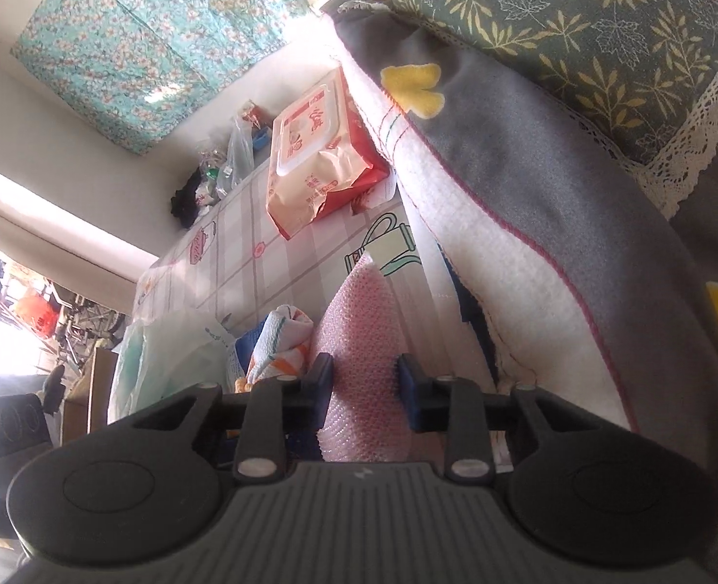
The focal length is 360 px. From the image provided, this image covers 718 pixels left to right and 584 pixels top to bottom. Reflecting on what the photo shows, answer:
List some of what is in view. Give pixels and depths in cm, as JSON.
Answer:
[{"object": "pink sponge cloth", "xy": [359, 349], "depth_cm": 12.9}, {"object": "grey blanket", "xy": [529, 184], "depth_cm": 13.0}]

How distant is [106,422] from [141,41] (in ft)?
5.522

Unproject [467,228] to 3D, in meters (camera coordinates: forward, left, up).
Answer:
(0.157, -0.049, 0.028)

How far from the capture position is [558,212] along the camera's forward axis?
11.6 cm

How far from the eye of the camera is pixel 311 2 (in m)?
1.219

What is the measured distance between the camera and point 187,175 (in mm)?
1862

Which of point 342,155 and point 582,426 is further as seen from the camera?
point 342,155

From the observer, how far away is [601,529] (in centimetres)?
3.7

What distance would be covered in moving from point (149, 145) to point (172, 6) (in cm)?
78.7

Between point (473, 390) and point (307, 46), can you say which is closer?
point (473, 390)

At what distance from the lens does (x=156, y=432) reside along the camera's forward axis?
0.209 ft

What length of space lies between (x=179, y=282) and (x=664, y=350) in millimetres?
591

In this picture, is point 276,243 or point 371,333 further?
point 276,243

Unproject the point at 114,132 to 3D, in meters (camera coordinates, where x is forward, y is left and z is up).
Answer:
(1.484, 1.314, 0.831)

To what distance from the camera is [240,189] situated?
50.0cm

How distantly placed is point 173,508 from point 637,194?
0.159 meters

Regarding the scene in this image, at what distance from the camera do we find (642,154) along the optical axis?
130 mm

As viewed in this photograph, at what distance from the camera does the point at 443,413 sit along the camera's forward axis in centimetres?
9.2
